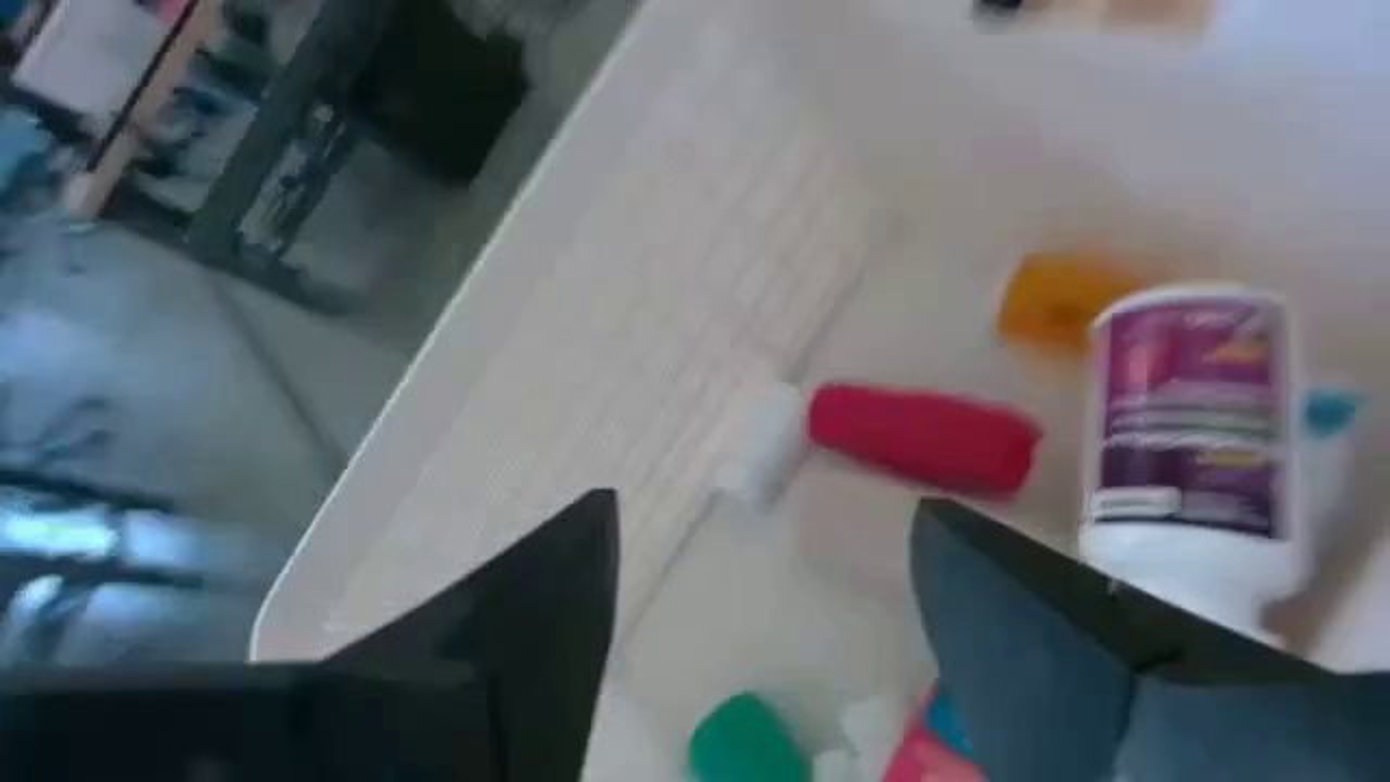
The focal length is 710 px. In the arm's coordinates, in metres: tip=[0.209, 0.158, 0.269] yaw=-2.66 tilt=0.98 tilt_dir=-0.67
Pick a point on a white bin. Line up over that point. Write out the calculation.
White bin: pixel (822, 155)
Where the gripper would land: (1048, 694)
Error right in the picture: about -0.036 m
Error up in the picture: about 0.255 m
Picture right, in the arm's axes = (cos(yaw), sin(yaw)) = (cos(-2.66), sin(-2.66)) = (-0.886, -0.463)
Picture up, in the arm's axes = (-sin(yaw), cos(yaw)) = (0.463, -0.886)
Move = error right * picture right + error up * picture up = -0.036 * (-0.886, -0.463) + 0.255 * (0.463, -0.886) = (0.150, -0.209) m
Target = tip + move = (0.209, 0.158) + (0.150, -0.209) = (0.359, -0.051) m
Distance to move = sqrt(0.150^2 + (-0.209)^2) = 0.257 m
Lined up already (within 0.02 m)? 0.257 >= 0.02, so no
